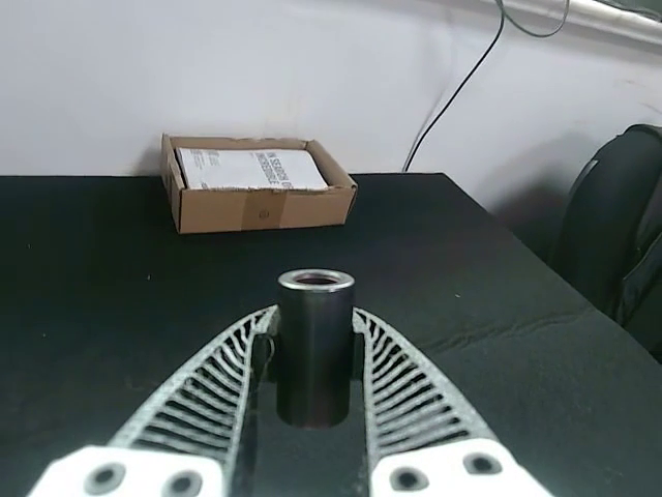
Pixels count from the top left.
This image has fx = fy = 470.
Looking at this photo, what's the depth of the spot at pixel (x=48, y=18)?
Approx. 41.2cm

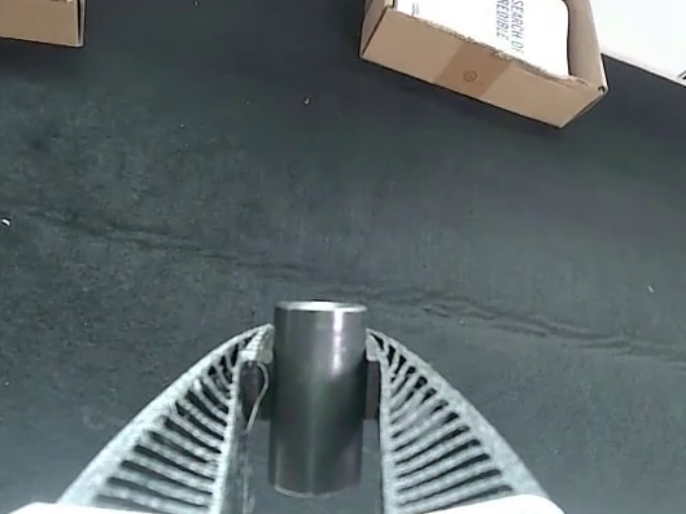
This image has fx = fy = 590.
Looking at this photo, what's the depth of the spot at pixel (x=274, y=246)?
Approx. 36.0cm

